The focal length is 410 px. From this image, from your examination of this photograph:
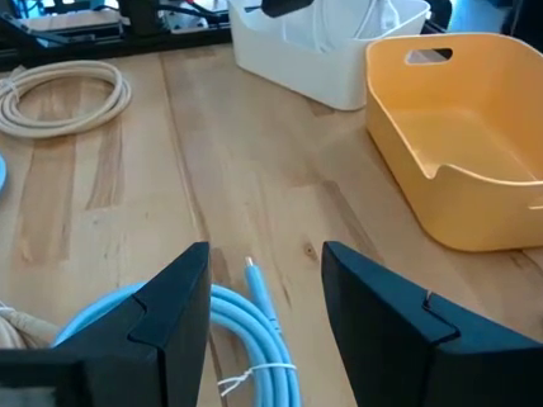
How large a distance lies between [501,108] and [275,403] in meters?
0.345

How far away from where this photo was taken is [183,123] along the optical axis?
420 millimetres

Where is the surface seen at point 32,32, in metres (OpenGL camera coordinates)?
(-0.298, 0.213, -0.484)

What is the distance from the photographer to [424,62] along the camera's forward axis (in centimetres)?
40.2

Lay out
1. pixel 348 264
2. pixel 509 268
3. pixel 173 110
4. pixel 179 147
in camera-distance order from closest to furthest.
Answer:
1. pixel 348 264
2. pixel 509 268
3. pixel 179 147
4. pixel 173 110

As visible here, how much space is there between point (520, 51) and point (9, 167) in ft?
1.551

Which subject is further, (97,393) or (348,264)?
(348,264)

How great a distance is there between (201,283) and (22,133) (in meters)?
0.384

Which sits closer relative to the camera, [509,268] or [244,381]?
[244,381]

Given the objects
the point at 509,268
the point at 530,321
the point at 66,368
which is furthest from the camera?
the point at 509,268

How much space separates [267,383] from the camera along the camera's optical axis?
0.218 meters

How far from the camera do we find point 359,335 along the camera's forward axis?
8.5 cm

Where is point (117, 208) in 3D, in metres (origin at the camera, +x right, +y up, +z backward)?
(-0.127, -0.004, -0.330)

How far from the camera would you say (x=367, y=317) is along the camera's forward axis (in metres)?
0.082

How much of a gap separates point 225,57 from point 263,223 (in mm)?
296

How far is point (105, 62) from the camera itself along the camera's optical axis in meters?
0.476

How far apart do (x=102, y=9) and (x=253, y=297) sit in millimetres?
588

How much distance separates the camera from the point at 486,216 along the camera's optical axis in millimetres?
272

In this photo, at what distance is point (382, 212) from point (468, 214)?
7.1cm

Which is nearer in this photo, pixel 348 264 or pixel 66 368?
pixel 66 368

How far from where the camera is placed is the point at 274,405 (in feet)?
0.698

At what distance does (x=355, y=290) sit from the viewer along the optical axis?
8.6 centimetres

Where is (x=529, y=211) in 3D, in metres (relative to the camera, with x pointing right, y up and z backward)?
(0.158, -0.005, -0.266)
